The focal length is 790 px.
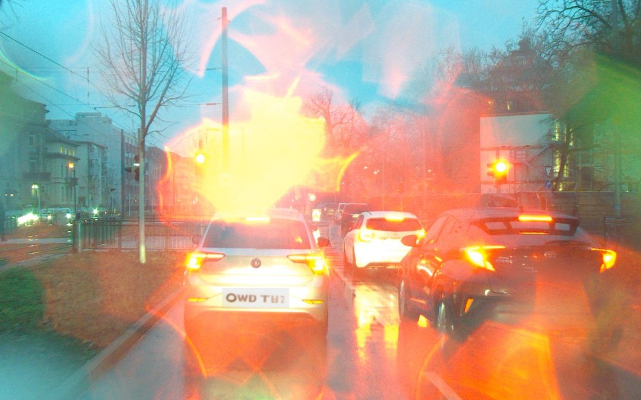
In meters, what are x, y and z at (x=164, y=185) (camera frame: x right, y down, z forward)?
(-6.92, -0.62, 34.82)

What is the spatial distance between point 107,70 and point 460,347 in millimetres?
12792

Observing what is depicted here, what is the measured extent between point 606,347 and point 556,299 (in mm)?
776

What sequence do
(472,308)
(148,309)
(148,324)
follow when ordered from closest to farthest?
(472,308) → (148,324) → (148,309)

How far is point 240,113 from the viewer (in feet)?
116

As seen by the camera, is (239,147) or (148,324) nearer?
(148,324)

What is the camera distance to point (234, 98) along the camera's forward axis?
35.2 meters

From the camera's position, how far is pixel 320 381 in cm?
868

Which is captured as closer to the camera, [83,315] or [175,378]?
[175,378]

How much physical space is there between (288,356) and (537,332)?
8.92ft

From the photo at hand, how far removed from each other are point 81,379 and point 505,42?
47.3 ft

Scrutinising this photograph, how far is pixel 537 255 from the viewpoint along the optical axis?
24.5 feet

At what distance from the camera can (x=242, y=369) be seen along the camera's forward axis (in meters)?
8.63

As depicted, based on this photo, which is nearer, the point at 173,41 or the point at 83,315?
the point at 83,315

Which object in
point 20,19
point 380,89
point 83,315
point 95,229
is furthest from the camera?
point 95,229

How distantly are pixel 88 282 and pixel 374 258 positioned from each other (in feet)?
20.4

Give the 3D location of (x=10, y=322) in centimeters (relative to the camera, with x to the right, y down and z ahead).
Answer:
(-371, 141, 935)

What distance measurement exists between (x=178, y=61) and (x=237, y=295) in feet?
35.1

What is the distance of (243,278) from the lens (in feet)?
28.8

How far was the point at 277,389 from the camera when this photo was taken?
341 inches

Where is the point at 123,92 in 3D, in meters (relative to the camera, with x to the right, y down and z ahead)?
(-4.43, -2.31, 17.72)

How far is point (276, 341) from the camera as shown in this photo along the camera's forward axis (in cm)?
870

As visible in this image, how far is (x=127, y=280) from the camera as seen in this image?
14.7 meters
